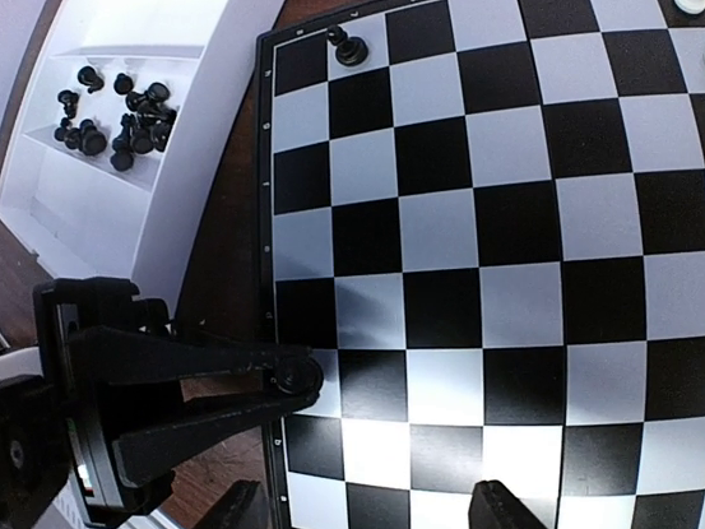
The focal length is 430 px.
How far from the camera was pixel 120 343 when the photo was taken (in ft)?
0.439

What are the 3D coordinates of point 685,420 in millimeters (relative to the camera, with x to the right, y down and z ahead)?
(126, 58, 122)

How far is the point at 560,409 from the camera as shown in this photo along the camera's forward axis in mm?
145

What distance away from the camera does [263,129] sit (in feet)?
0.695

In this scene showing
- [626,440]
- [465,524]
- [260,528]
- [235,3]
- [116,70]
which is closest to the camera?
[260,528]

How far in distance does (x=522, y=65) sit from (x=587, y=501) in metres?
0.179

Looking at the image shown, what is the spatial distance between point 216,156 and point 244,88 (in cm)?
4.3

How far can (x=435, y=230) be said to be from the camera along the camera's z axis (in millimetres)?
171

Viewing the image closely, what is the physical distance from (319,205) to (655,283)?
0.145 m

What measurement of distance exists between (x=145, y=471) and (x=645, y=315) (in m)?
0.189

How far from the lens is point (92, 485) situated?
0.416 ft

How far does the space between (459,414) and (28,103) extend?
44.7 centimetres

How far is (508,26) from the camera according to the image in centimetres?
16.0

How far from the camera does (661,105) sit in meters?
0.132

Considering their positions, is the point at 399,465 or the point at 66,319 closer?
the point at 66,319

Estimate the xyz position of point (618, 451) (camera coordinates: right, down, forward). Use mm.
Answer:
(102, 71, 133)

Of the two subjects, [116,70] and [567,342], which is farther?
[116,70]

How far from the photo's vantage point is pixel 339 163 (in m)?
0.191

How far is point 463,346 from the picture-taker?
163mm

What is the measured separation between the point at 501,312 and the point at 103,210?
288mm

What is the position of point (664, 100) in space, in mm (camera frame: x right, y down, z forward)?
(122, -66, 131)

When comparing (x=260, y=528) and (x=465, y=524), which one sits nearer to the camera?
(x=260, y=528)

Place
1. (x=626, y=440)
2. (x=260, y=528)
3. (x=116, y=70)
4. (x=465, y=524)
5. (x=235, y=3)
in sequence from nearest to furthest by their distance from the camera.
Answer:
(x=260, y=528)
(x=626, y=440)
(x=465, y=524)
(x=235, y=3)
(x=116, y=70)
